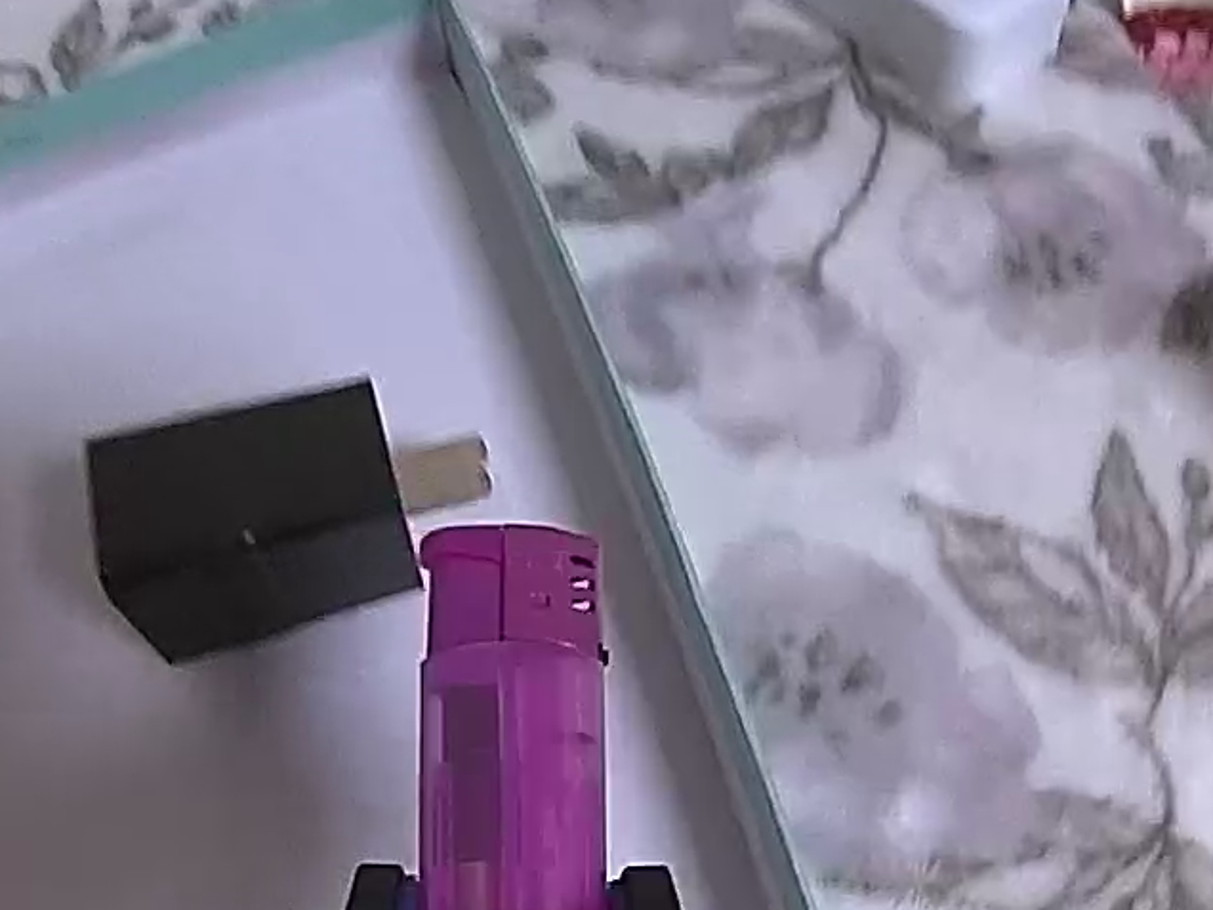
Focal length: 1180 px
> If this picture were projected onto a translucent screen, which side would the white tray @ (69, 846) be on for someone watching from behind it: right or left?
right
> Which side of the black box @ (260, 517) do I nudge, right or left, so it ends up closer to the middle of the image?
left
